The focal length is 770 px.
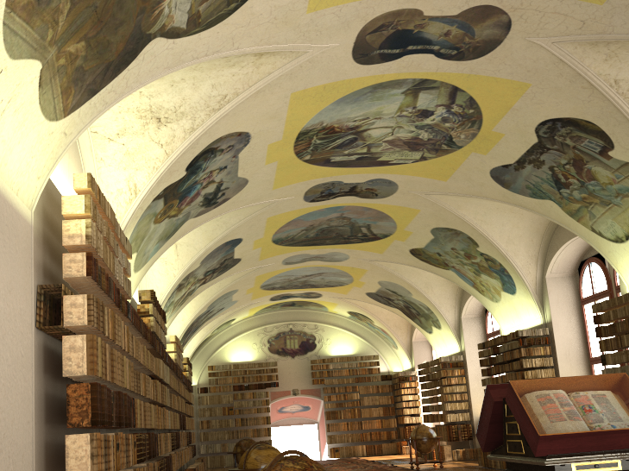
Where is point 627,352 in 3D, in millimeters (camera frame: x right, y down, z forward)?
(6353, 2382, 15757)

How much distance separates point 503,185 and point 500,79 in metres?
4.78

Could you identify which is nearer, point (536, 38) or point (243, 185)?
point (536, 38)

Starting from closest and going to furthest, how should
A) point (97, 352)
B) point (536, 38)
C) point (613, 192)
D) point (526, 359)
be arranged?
point (97, 352), point (536, 38), point (613, 192), point (526, 359)

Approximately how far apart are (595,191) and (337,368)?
2321cm

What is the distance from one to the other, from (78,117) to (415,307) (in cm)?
2371

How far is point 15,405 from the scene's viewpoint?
712cm

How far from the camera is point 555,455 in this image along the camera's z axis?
7.29 metres

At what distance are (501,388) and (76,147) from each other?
7.36 m

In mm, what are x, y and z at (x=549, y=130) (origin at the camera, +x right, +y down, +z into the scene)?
(4500, -2005, 15025)

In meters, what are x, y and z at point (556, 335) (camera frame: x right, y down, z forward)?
(6.68, 2.78, 21.34)

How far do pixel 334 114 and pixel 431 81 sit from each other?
1.95 metres

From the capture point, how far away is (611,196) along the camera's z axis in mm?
15953

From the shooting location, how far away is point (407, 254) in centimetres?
2545

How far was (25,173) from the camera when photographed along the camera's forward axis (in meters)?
7.82

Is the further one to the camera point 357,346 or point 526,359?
point 357,346

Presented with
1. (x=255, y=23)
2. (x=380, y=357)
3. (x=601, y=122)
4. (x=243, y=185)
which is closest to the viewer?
(x=255, y=23)

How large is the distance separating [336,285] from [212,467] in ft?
36.4

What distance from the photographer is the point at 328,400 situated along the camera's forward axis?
121 feet

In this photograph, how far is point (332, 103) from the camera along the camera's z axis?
1412 centimetres

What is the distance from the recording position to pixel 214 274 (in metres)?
24.0

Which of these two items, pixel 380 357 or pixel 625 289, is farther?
pixel 380 357

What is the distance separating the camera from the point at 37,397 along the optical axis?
8371 mm
